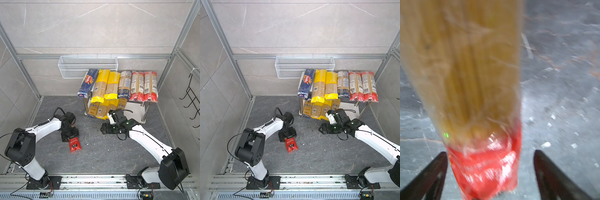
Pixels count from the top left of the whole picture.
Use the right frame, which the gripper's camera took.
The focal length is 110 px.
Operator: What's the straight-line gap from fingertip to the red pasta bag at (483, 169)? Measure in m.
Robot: about 0.008 meters
